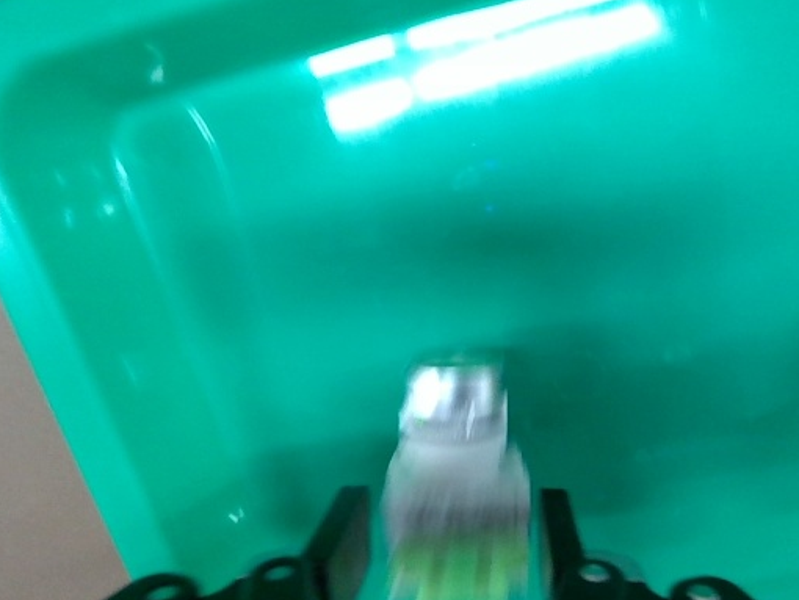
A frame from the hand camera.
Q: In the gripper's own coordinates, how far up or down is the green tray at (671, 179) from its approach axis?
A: Move 93 mm up.
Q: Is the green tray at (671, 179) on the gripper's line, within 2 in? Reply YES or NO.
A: NO
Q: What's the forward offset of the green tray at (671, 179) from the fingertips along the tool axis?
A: 14 mm or so.
